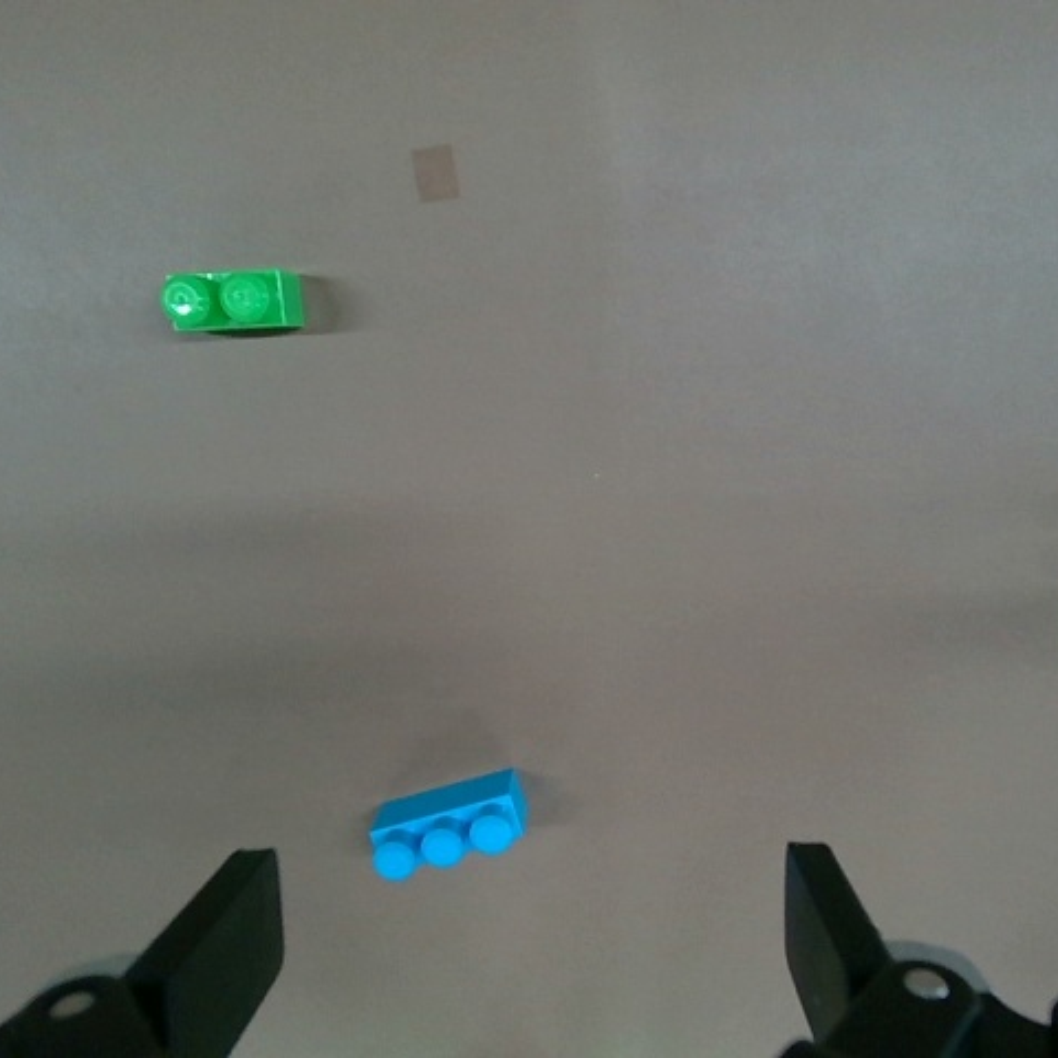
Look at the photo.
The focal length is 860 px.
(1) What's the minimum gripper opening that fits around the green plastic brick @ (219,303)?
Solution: 1.2 inches
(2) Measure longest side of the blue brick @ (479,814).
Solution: 4.0 inches
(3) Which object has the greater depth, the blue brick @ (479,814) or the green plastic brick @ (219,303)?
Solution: The blue brick
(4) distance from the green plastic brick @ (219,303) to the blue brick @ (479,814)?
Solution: 13.5 inches
